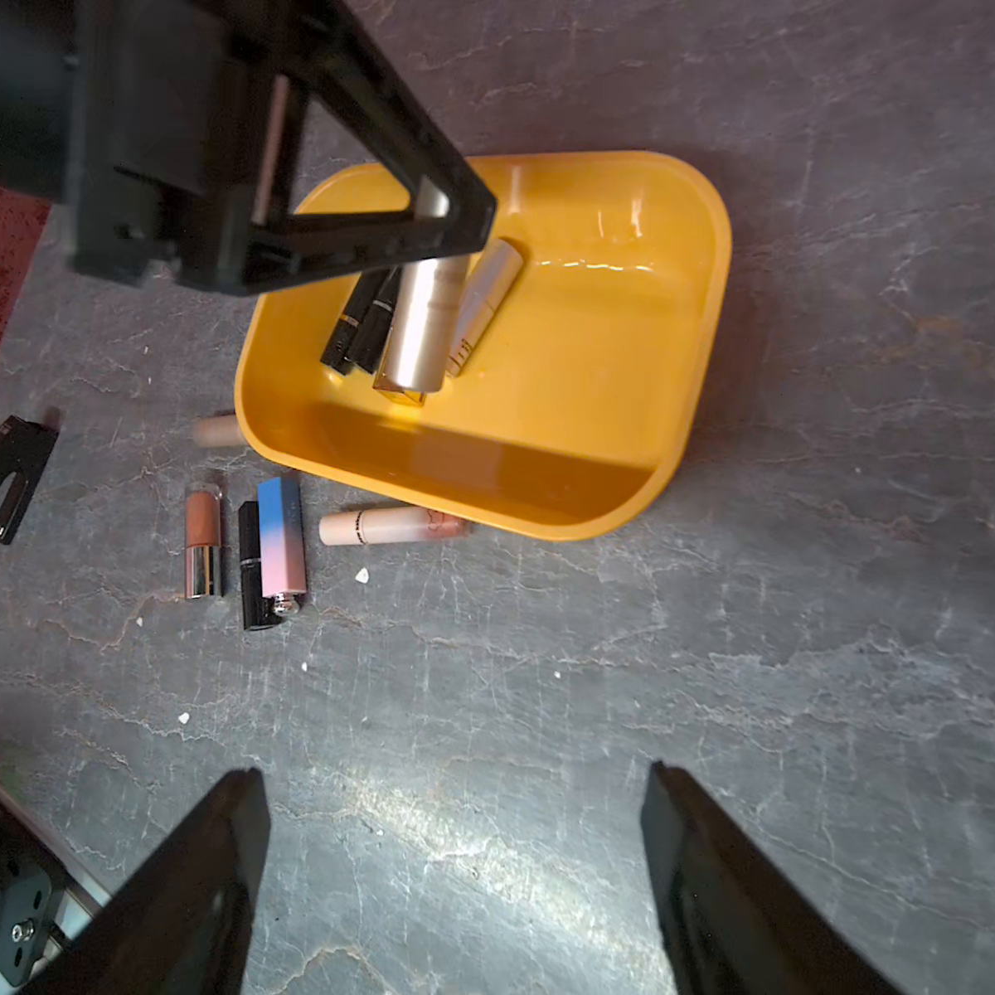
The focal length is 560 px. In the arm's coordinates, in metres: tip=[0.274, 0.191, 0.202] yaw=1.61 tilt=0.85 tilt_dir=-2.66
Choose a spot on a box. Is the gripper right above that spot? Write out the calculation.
Box: at (611, 361)
Where the gripper would land: (628, 714)
Error right in the picture: about 0.005 m, ignoring height (the point only appears left of the landing spot because of the viewpoint)
Error up in the picture: about 0.164 m
Picture right, in the arm's axes = (cos(yaw), sin(yaw)) = (cos(1.61), sin(1.61)) = (-0.039, 0.999)
Picture up, in the arm's axes = (-sin(yaw), cos(yaw)) = (-0.999, -0.039)
Move = error right * picture right + error up * picture up = 0.005 * (-0.039, 0.999) + 0.164 * (-0.999, -0.039) = (-0.164, -0.001) m
Goal = tip + move = (0.274, 0.191) + (-0.164, -0.001) = (0.110, 0.190) m
Distance to move = sqrt((-0.164)^2 + (-0.001)^2) = 0.164 m
Lined up (within 0.02 m)? 0.164 >= 0.02, so no
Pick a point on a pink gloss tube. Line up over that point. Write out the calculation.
Pink gloss tube: at (387, 525)
Where the gripper would land: (628, 714)
Error right in the picture: about -0.122 m
Error up in the picture: about 0.091 m
Picture right, in the arm's axes = (cos(yaw), sin(yaw)) = (cos(1.61), sin(1.61)) = (-0.039, 0.999)
Picture up, in the arm's axes = (-sin(yaw), cos(yaw)) = (-0.999, -0.039)
Move = error right * picture right + error up * picture up = -0.122 * (-0.039, 0.999) + 0.091 * (-0.999, -0.039) = (-0.086, -0.125) m
Goal = tip + move = (0.274, 0.191) + (-0.086, -0.125) = (0.188, 0.066) m
Distance to move = sqrt((-0.086)^2 + (-0.125)^2) = 0.152 m
Lined up to begin with (within 0.02 m)? 0.152 >= 0.02, so no
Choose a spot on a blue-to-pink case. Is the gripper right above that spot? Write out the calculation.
Blue-to-pink case: at (283, 541)
Where the gripper would land: (628, 714)
Error right in the picture: about -0.194 m
Error up in the picture: about 0.087 m
Picture right, in the arm's axes = (cos(yaw), sin(yaw)) = (cos(1.61), sin(1.61)) = (-0.039, 0.999)
Picture up, in the arm's axes = (-sin(yaw), cos(yaw)) = (-0.999, -0.039)
Move = error right * picture right + error up * picture up = -0.194 * (-0.039, 0.999) + 0.087 * (-0.999, -0.039) = (-0.079, -0.197) m
Goal = tip + move = (0.274, 0.191) + (-0.079, -0.197) = (0.195, -0.006) m
Distance to move = sqrt((-0.079)^2 + (-0.197)^2) = 0.212 m
Lined up (within 0.02 m)? 0.212 >= 0.02, so no
